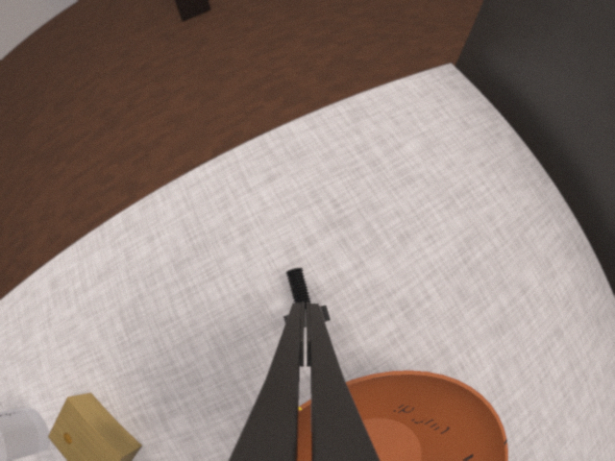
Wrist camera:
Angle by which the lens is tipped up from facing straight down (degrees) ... 19°
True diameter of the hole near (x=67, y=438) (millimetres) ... 10 millimetres
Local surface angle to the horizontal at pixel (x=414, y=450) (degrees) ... 0°
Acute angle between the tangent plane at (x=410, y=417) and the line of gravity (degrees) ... 46°
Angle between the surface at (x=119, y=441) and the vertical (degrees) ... 0°
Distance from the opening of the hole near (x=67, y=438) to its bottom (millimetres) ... 8 millimetres
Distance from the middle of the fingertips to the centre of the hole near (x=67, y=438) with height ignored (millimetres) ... 215 millimetres
